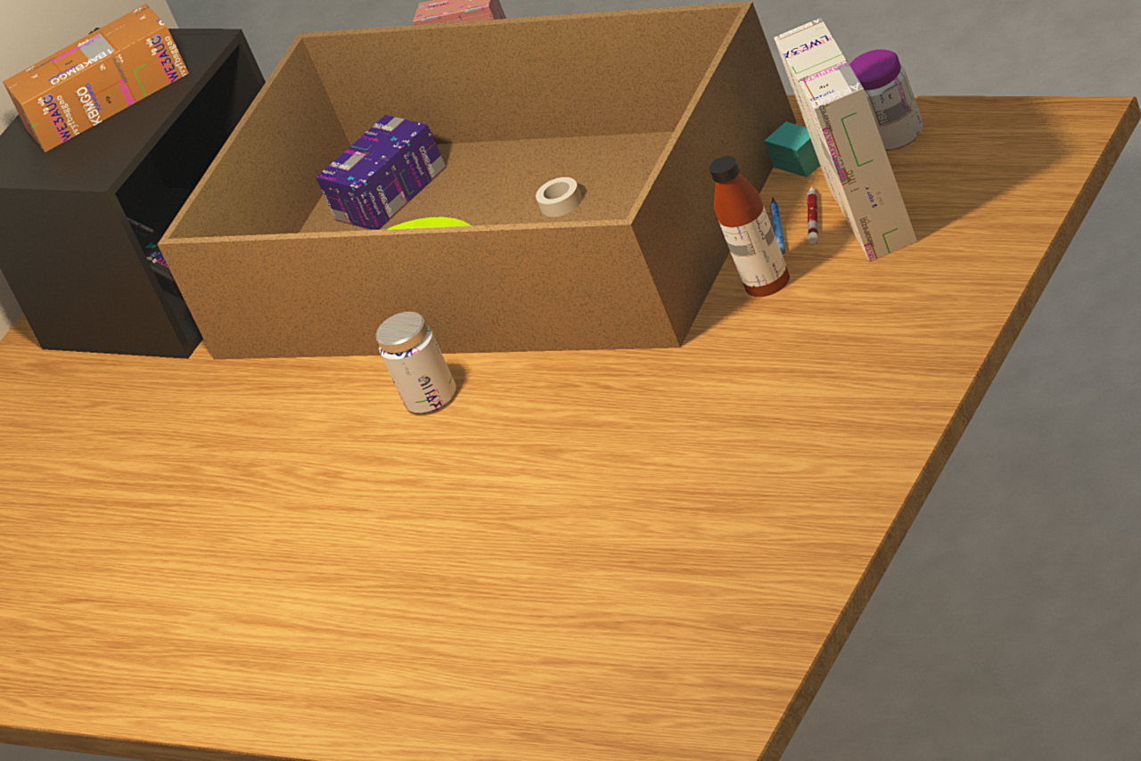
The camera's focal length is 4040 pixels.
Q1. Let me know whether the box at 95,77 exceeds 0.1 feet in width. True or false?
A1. true

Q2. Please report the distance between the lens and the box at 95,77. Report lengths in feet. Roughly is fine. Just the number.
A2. 15

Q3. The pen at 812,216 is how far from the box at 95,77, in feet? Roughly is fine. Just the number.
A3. 3

